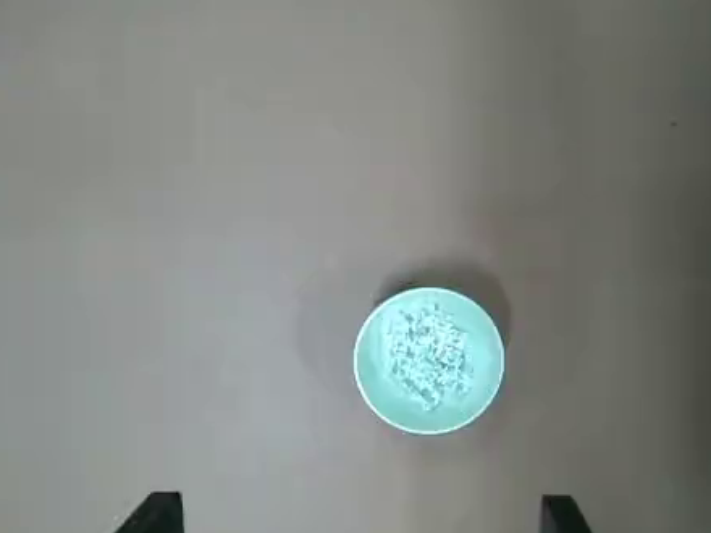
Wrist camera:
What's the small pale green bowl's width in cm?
around 13.6 centimeters

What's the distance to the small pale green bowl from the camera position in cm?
around 59.0 centimeters

